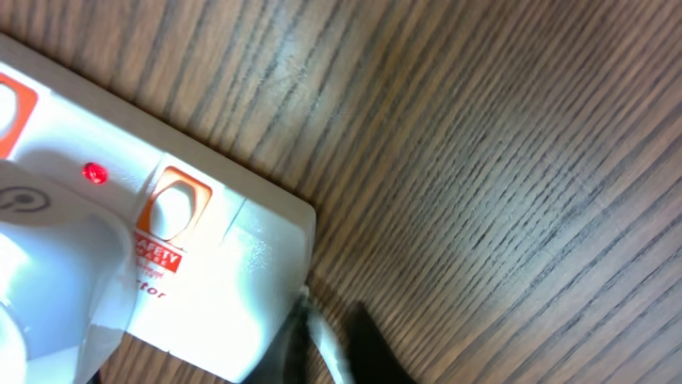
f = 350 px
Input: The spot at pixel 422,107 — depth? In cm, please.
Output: around 10.6 cm
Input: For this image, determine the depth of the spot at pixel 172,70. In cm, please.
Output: around 11.0 cm
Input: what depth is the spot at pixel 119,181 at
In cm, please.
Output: around 9.7 cm
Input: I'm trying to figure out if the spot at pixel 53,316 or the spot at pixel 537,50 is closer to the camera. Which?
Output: the spot at pixel 53,316
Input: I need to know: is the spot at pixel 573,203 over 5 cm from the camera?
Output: yes
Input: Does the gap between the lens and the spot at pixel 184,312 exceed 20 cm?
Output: no
